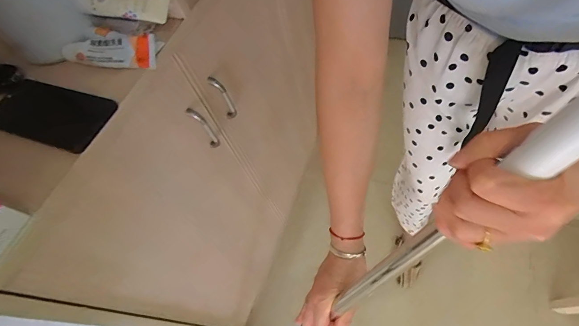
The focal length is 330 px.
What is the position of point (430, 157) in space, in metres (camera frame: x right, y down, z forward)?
(0.281, -0.012, 0.622)

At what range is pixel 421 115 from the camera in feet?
1.837

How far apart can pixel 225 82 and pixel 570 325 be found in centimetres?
123.0

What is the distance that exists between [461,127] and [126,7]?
0.544m

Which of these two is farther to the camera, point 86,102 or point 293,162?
point 293,162

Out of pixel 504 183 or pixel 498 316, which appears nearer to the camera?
pixel 504 183

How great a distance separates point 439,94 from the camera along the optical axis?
18.98 inches

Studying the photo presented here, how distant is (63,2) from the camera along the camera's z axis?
2.773 ft

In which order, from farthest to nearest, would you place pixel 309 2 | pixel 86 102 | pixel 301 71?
pixel 301 71
pixel 309 2
pixel 86 102

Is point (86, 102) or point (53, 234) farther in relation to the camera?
point (86, 102)

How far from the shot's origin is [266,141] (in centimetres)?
97.3

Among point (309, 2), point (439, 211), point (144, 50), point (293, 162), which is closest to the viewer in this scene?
point (439, 211)

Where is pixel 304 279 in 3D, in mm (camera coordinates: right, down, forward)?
(58, 406, 1151)

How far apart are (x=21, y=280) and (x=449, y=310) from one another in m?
1.114

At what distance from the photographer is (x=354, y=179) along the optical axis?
15.48 inches

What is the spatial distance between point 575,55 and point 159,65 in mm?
528

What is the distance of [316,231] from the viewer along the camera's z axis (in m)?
1.219

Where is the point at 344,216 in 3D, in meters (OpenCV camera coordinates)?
(0.070, 0.068, 0.407)

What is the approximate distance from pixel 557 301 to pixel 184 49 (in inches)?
47.27

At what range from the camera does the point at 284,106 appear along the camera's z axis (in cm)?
101.5

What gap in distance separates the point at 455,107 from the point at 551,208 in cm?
35.5

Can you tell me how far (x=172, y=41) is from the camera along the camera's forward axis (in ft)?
1.609

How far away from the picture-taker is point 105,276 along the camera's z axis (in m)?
0.499
